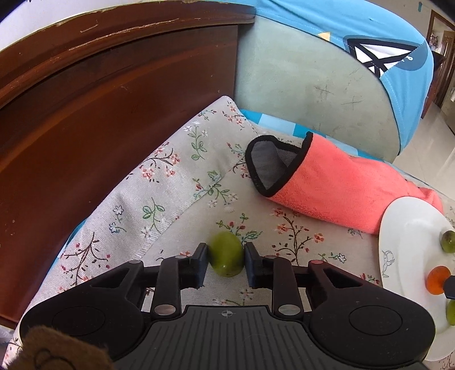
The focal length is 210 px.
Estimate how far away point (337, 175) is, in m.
0.20
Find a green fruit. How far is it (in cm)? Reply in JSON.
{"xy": [226, 253], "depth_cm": 13.5}
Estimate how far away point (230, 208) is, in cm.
20.1
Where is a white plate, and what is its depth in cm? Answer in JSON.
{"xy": [403, 246], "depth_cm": 16.5}
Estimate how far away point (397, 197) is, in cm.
19.9
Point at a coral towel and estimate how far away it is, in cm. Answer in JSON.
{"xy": [316, 180], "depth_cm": 19.0}
